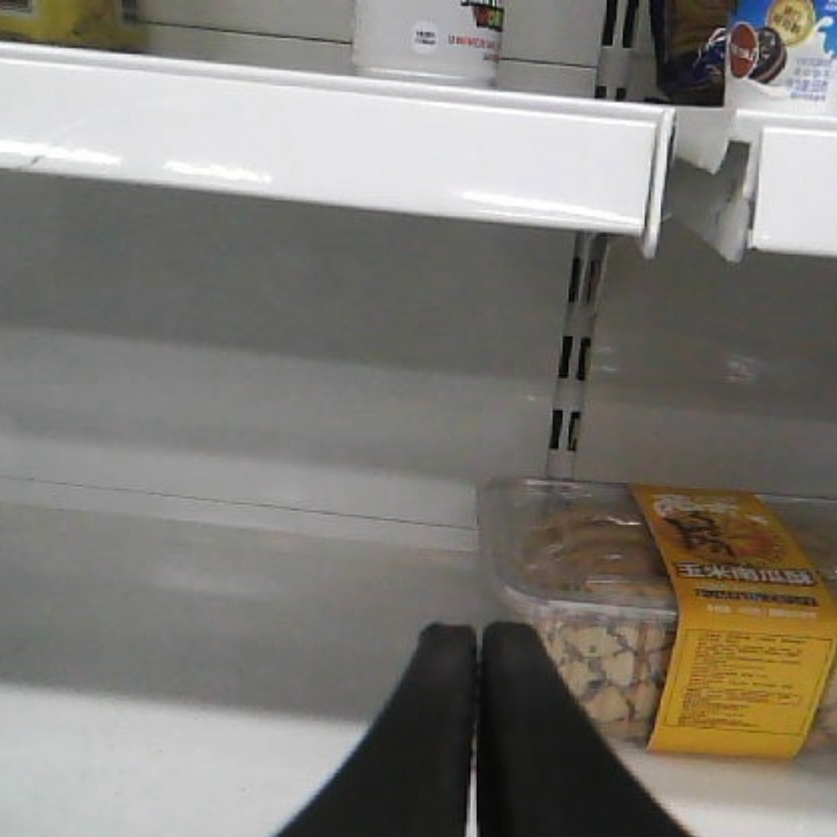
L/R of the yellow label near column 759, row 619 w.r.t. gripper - right
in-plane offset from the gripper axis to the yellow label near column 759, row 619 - right 12.7 centimeters and down 15.7 centimeters
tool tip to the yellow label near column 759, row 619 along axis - 27.7 centimeters
